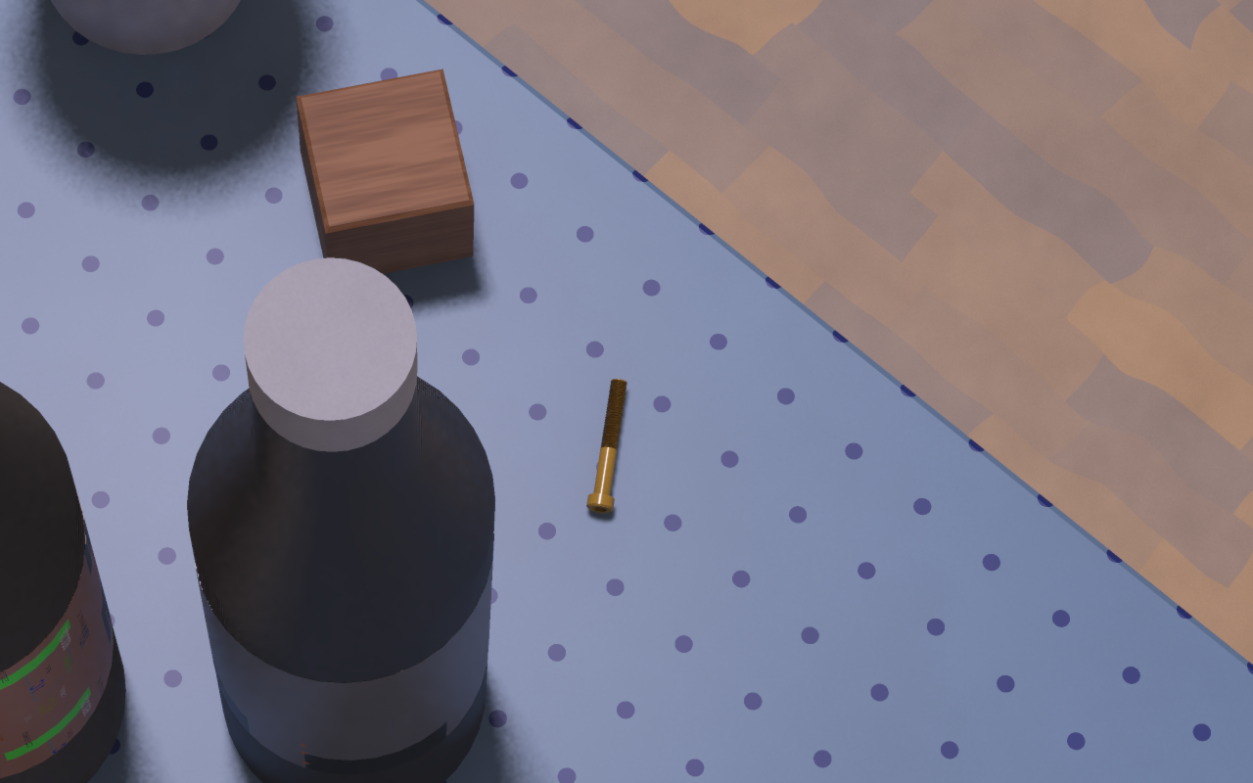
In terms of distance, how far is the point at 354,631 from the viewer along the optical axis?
77.5cm

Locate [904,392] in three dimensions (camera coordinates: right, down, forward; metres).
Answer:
(0.065, 0.000, 0.949)

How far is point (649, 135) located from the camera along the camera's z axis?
72.31 inches

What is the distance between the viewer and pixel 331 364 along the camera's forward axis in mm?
700

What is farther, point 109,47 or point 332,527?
point 109,47

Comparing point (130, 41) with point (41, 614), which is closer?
point (41, 614)

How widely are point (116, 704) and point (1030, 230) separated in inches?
38.82

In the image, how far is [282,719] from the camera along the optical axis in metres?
0.839

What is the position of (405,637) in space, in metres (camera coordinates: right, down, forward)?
(-0.043, 0.047, 0.781)

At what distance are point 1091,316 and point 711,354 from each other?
0.888 m

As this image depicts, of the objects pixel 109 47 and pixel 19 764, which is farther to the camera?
pixel 109 47

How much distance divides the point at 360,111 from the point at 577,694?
142mm

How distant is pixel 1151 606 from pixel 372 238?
7.81 inches

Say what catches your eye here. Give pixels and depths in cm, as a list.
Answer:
- bolt (608, 449): 93.5 cm
- bottle (344, 542): 75.2 cm

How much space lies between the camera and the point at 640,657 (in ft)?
3.033

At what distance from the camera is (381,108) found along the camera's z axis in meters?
0.929

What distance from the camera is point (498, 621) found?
0.926 meters

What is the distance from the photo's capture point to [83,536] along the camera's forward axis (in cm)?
80.5
